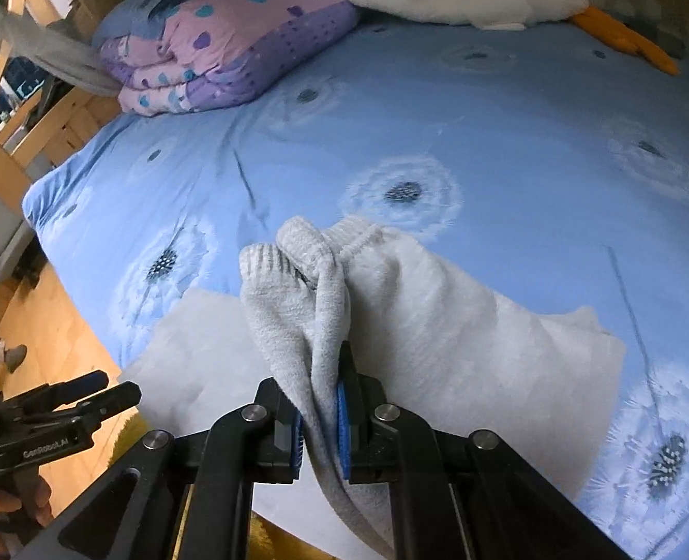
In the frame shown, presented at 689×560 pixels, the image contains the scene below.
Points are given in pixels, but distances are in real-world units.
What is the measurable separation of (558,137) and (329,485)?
43.0cm

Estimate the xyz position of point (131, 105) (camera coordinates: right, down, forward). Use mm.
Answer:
(-681, -563, 741)

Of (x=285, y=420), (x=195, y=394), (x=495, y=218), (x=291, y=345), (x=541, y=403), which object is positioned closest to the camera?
(x=285, y=420)

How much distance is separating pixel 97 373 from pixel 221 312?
0.137 metres

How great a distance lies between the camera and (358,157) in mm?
372

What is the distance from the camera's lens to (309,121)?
452 millimetres

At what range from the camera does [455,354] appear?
152mm

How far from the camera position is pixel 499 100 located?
1.230 ft

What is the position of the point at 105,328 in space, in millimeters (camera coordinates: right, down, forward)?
(-308, 67, 325)

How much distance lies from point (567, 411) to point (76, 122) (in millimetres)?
1309

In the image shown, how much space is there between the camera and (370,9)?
0.690 metres

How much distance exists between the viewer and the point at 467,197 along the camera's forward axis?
296 mm

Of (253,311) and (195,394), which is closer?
(253,311)

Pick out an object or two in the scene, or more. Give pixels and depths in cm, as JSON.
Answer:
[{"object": "pants", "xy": [311, 295], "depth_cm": 13.1}, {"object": "folded purple quilt", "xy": [228, 52], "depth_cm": 46.5}]

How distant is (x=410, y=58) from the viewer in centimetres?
51.2

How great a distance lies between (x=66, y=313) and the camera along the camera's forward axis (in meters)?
1.035

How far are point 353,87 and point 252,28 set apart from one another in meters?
0.260

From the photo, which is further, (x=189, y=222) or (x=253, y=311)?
(x=189, y=222)
